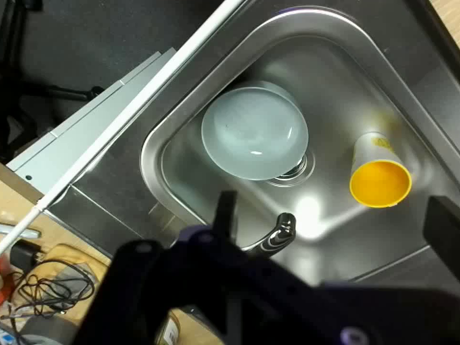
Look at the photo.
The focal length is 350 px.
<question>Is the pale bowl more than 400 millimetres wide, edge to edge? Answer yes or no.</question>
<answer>no</answer>
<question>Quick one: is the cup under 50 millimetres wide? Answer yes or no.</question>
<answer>no</answer>
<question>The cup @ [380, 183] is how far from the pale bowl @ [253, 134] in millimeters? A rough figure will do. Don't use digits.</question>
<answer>two hundred thirty-nine millimetres</answer>
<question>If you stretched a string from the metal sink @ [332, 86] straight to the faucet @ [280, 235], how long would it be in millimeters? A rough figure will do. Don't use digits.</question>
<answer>two hundred ninety-three millimetres</answer>
